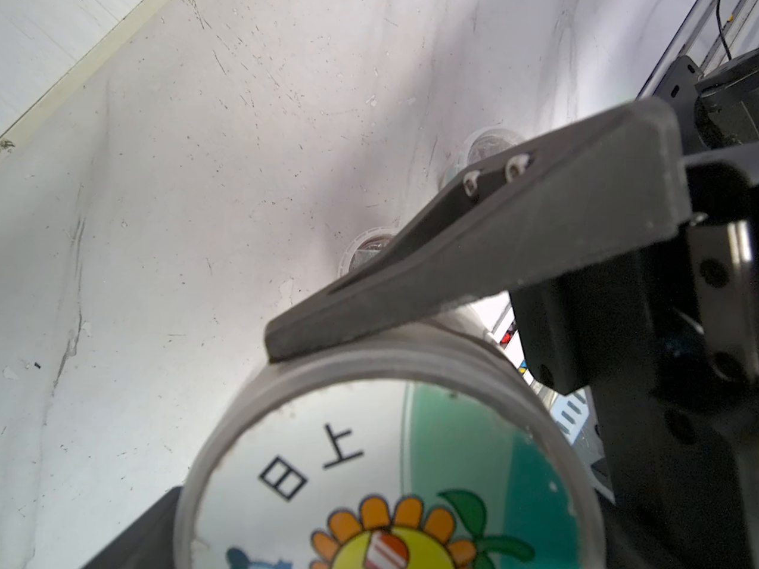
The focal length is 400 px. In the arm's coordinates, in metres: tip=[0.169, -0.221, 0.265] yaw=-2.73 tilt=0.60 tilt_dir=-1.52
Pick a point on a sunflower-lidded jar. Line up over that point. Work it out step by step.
Sunflower-lidded jar: pixel (391, 509)
Where the gripper would land: (388, 509)
Error right in the picture ≈ -0.004 m
Error up in the picture ≈ 0.008 m
Picture right, in the arm's axes = (cos(yaw), sin(yaw)) = (cos(-2.73), sin(-2.73)) = (-0.916, -0.400)
Picture up, in the arm's axes = (-sin(yaw), cos(yaw)) = (0.400, -0.916)
Move = error right * picture right + error up * picture up = -0.004 * (-0.916, -0.400) + 0.008 * (0.400, -0.916) = (0.007, -0.006) m
Target = tip + move = (0.169, -0.221) + (0.007, -0.006) = (0.176, -0.227) m
Length of the move = sqrt(0.007^2 + (-0.006)^2) = 0.009 m
Lined up already (within 0.02 m)? 0.009 < 0.02, so yes
